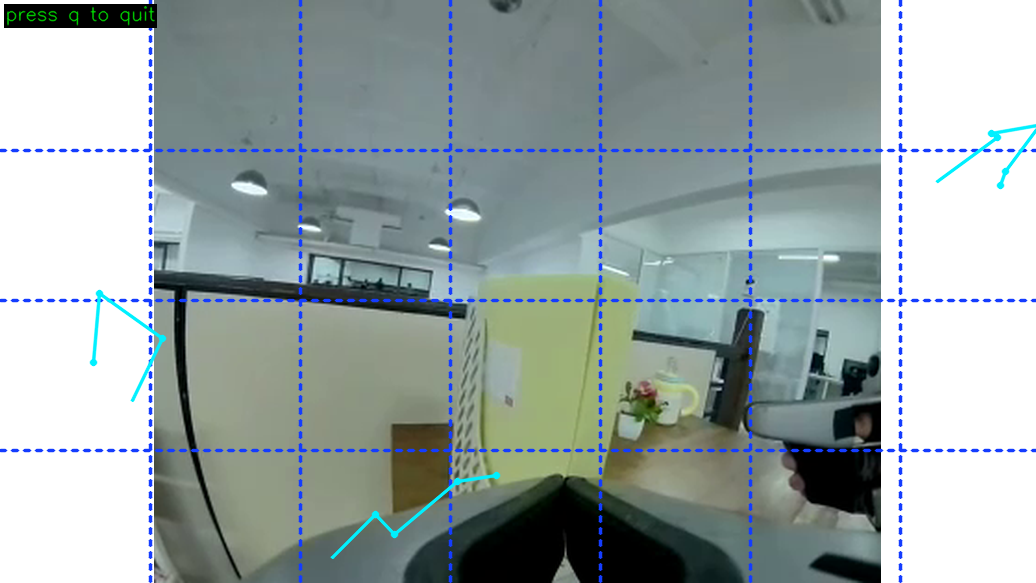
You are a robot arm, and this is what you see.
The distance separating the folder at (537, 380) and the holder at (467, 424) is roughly 16 cm.
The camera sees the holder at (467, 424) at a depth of 31 cm.
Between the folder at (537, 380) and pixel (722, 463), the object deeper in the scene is pixel (722, 463).
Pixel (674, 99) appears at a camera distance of 227 cm.
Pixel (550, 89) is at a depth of 297 cm.
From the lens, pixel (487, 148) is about 414 cm away.
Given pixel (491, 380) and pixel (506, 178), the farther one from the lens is pixel (506, 178).
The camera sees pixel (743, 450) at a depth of 53 cm.
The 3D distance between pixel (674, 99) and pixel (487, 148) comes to 268 cm.
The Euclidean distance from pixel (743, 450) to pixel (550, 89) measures 371 cm.
